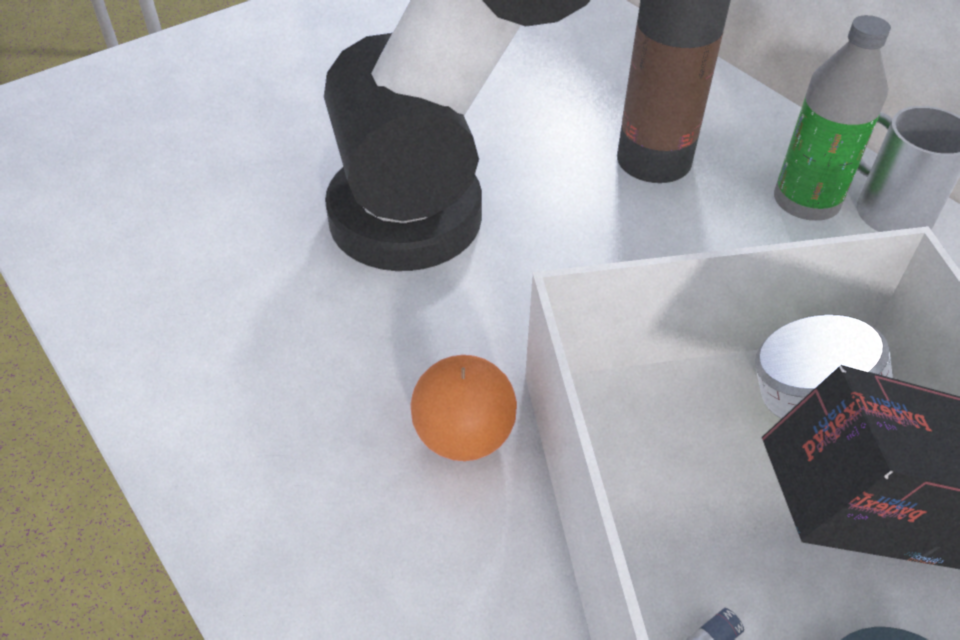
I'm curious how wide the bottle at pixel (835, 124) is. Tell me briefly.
The bottle at pixel (835, 124) is approximately 6.3 cm in width.
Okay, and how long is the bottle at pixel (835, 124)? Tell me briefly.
In real life, the bottle at pixel (835, 124) is about 18.8 cm long.
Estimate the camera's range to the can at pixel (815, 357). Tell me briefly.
The camera sees the can at pixel (815, 357) at a depth of 59.7 cm.
